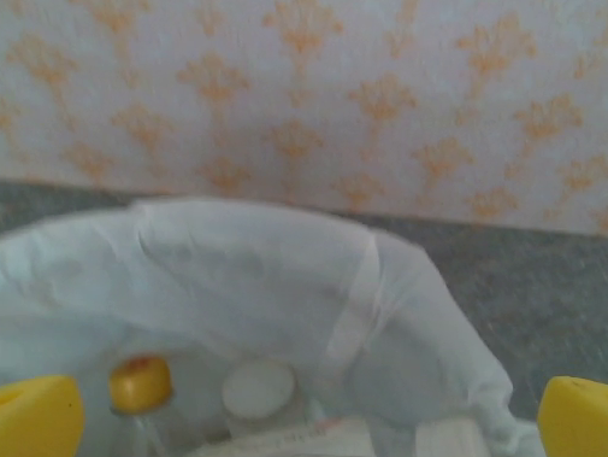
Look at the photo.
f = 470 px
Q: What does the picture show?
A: A blurry view of a white-lined container holding capped bottles and other pale items, on a grey surface in front of a patterned backdrop, with yellow gripper tips at the edges.
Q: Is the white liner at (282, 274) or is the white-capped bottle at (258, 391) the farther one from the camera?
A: white-capped bottle
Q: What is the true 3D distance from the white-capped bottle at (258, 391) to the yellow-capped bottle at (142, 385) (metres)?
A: 0.058
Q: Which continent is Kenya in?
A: Kenya is in Africa.
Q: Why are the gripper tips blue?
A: They aren't blue; the gripper tips are yellow.
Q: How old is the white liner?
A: I can't tell its age from the photo.
